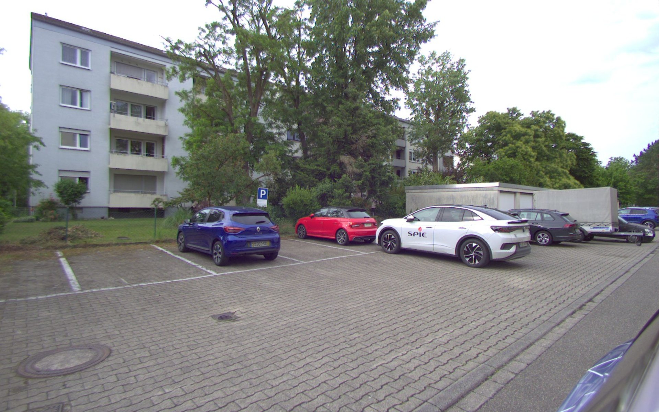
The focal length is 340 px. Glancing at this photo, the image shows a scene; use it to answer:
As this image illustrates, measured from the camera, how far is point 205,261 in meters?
8.95

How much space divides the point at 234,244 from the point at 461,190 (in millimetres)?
14801

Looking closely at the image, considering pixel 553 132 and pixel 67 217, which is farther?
pixel 553 132

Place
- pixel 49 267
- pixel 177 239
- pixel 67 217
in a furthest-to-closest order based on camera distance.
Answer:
pixel 67 217 > pixel 177 239 > pixel 49 267

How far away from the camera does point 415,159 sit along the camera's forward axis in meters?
50.8

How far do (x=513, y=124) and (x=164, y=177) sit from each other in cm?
3910

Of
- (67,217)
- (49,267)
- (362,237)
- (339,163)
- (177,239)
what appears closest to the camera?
(49,267)

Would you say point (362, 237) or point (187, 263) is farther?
point (362, 237)

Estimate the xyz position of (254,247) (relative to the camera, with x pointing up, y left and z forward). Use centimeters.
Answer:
(-111, 177, 860)

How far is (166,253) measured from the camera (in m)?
10.1

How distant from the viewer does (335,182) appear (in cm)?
1769

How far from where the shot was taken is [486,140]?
4389 centimetres

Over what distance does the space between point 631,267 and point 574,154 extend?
40273 millimetres

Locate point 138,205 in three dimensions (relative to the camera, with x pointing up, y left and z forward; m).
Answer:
(-0.25, 13.95, 25.54)

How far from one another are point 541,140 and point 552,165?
301 centimetres

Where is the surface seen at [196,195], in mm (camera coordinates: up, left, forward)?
(255, 5522, 14574)

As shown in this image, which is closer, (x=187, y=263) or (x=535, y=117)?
(x=187, y=263)

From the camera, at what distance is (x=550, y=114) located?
4032 cm

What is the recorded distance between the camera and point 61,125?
2297 centimetres

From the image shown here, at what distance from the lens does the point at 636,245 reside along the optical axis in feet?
46.5

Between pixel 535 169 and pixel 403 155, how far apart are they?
660 inches

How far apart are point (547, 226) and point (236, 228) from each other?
1270 cm

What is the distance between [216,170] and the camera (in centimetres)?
1387
